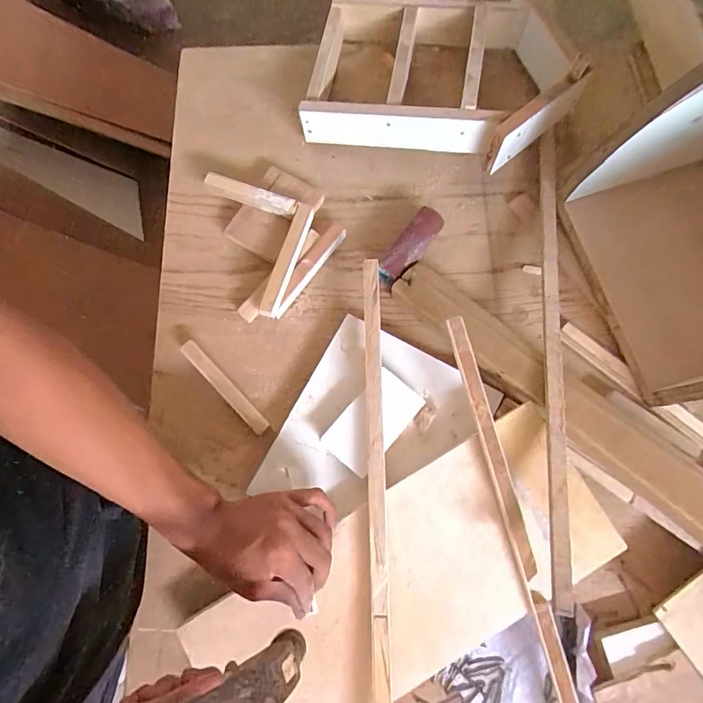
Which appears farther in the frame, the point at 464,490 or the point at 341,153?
the point at 341,153

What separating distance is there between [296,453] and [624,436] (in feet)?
1.187

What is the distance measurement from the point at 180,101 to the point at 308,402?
0.492m

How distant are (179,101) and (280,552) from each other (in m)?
0.637

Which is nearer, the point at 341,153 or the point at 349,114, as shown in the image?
the point at 349,114

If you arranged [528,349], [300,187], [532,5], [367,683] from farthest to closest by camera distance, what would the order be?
[532,5] > [300,187] > [528,349] > [367,683]

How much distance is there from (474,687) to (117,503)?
40.7 centimetres

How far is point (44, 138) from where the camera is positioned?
119.7 centimetres

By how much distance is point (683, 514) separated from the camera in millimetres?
466

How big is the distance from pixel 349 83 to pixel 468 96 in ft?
0.764

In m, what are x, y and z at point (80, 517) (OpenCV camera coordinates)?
(-0.227, 0.139, 0.382)

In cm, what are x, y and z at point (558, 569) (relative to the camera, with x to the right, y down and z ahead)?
(19.6, 20.7, 43.2)

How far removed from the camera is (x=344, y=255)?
0.607 m

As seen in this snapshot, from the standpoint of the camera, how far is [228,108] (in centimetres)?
66.4

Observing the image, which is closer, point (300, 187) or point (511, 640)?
point (511, 640)

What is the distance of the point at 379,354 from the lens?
1.730ft

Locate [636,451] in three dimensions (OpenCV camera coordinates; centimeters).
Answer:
(30.6, 10.7, 49.0)

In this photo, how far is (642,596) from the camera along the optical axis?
506mm

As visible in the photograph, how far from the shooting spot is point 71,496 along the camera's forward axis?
0.379 metres

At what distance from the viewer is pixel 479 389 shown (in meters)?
0.483

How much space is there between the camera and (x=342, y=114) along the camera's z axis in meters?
0.577

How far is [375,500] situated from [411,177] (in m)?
0.433

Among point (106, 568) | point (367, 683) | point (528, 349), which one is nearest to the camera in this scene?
point (106, 568)
